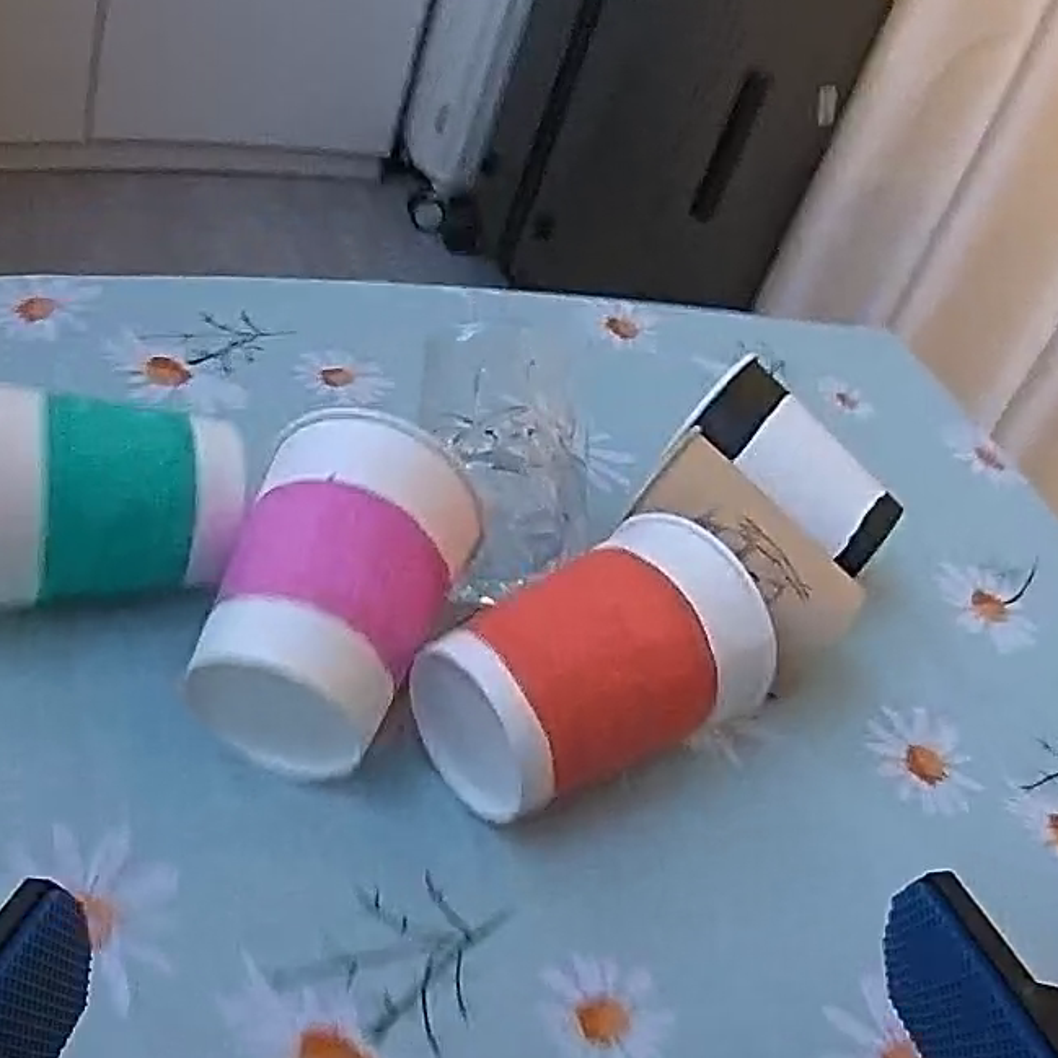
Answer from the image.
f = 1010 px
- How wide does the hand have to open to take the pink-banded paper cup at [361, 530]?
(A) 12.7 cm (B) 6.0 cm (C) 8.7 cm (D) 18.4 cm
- (B) 6.0 cm
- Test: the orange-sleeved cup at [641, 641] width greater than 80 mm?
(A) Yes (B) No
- (B) No
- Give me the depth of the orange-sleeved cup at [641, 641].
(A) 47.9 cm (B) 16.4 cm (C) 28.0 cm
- (C) 28.0 cm
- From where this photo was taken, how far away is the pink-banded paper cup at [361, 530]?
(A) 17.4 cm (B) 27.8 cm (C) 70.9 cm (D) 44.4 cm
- (B) 27.8 cm
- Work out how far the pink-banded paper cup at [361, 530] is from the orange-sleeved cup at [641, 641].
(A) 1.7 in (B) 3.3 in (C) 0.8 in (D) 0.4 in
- (B) 3.3 in
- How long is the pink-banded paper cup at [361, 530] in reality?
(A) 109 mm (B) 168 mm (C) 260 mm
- (A) 109 mm
